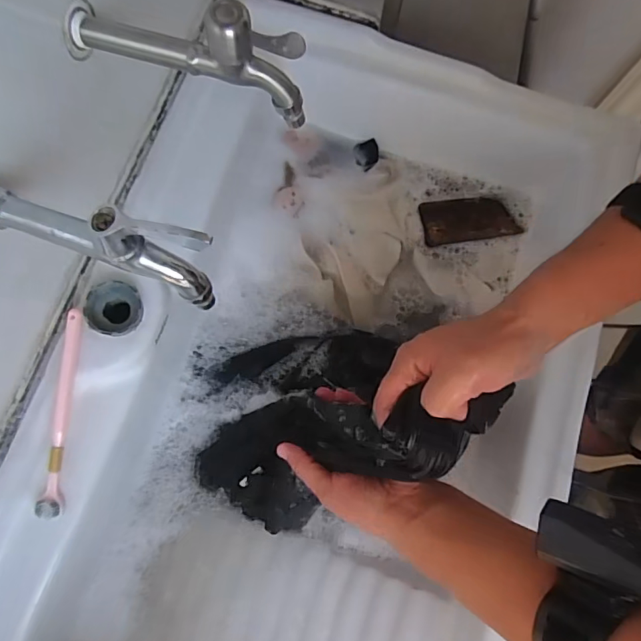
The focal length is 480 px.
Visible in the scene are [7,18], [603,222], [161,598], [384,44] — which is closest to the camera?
[603,222]

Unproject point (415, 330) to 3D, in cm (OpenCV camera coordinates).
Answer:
(11.7, 1.3, 59.9)

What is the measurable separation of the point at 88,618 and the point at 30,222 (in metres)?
0.405

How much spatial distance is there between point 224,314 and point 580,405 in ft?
1.315

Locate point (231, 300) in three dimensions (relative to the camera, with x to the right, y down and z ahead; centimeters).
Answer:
(-11.0, -2.5, 59.1)

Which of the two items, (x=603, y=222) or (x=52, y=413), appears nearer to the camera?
(x=603, y=222)

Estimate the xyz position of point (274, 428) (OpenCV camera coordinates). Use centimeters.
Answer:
(-4.8, 11.4, 50.4)

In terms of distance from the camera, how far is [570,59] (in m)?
0.790

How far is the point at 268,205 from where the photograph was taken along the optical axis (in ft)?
2.018

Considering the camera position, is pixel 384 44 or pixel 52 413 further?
pixel 384 44

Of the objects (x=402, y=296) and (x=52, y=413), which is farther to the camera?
(x=402, y=296)

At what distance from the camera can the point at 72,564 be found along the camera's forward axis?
1.591 feet

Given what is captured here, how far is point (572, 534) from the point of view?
277mm

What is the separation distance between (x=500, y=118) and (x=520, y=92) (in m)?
0.033

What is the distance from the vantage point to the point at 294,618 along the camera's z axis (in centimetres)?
49.6

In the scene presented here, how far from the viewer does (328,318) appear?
1.974 feet

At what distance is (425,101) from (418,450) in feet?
1.443

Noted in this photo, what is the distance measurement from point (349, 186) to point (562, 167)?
0.870ft

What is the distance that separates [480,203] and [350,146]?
0.620ft

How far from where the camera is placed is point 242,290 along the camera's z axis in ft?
1.951

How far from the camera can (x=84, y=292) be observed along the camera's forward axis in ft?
1.463

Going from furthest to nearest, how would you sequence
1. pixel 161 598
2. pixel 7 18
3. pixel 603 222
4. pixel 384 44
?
pixel 7 18
pixel 384 44
pixel 161 598
pixel 603 222

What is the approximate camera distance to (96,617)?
1.567 ft
